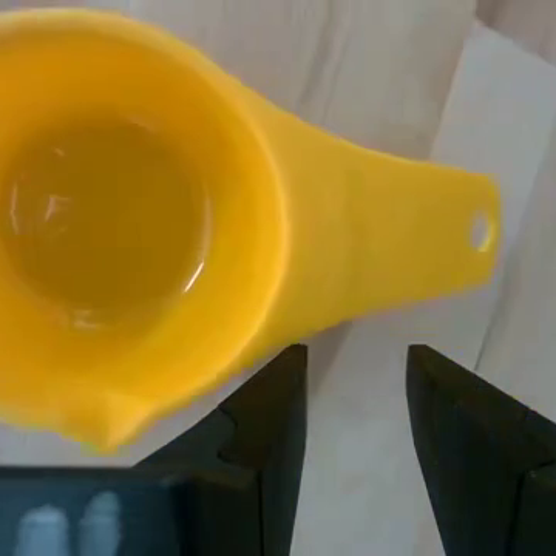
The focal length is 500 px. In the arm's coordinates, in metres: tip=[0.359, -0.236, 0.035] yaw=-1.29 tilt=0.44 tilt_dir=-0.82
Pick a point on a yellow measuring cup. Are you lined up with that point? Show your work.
Yellow measuring cup: pixel (116, 218)
Going straight down, the gripper lands at: (297, 326)
Offset right in the picture ≈ -0.048 m
Offset up in the picture ≈ 0.033 m
Picture right, in the arm's axes = (cos(yaw), sin(yaw)) = (cos(-1.29), sin(-1.29)) = (0.277, -0.961)
Picture up, in the arm's axes = (-sin(yaw), cos(yaw)) = (0.961, 0.277)
Move = offset right × picture right + offset up × picture up = -0.048 × (0.277, -0.961) + 0.033 × (0.961, 0.277) = (0.018, 0.055) m
Target = tip + move = (0.359, -0.236) + (0.018, 0.055) = (0.377, -0.181) m
Length of the move = √(0.018² + 0.055²) = 0.058 m
Lined up (within 0.02 m)? 0.058 ≥ 0.02, so no
